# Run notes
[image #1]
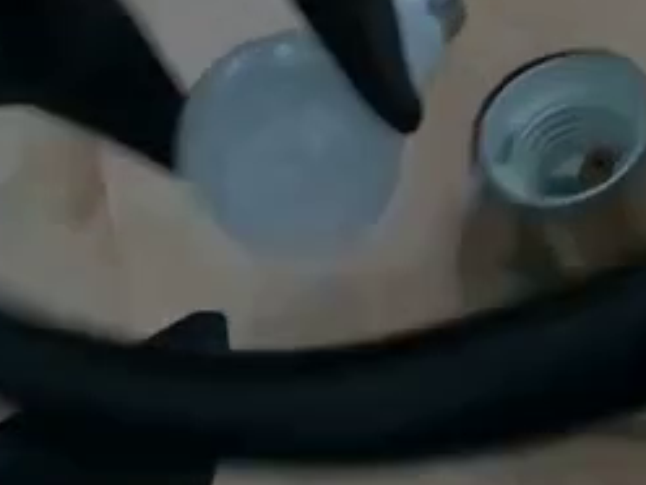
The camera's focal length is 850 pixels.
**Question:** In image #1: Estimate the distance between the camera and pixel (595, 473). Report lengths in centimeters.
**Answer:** 22.3

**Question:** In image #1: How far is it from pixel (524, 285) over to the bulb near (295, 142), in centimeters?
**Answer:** 8.7

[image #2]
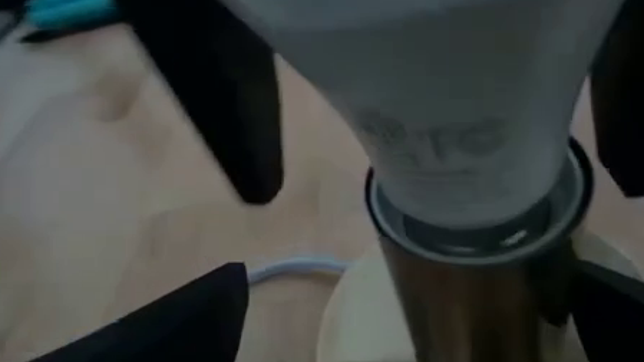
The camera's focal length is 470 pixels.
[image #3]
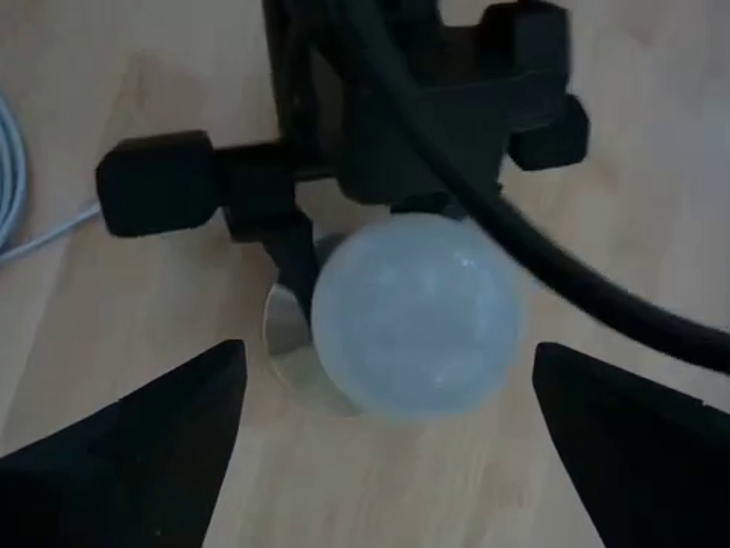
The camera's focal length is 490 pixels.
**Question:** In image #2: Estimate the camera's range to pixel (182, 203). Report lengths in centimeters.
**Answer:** 23.5

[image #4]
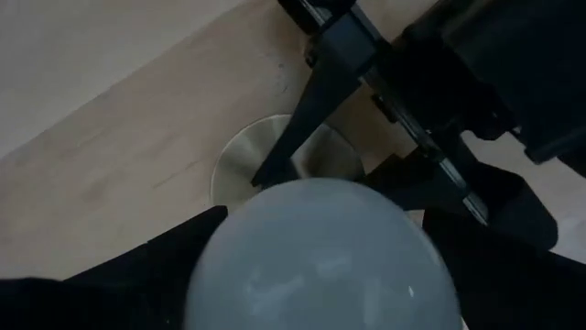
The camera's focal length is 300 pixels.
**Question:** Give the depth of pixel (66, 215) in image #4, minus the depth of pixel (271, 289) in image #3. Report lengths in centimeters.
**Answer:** -8.2

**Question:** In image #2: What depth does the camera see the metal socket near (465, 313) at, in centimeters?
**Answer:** 8.6

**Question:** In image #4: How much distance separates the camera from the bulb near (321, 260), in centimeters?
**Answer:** 6.7

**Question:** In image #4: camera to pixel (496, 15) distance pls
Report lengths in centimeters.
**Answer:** 8.0

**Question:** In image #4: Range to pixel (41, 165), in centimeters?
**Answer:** 18.7

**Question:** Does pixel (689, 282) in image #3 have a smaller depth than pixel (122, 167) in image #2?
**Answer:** no

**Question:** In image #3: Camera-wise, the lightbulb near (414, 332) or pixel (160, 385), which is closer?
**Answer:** pixel (160, 385)

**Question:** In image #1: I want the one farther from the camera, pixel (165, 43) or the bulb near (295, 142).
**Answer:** pixel (165, 43)

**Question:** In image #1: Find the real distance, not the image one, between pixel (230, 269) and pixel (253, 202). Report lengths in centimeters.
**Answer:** 9.1

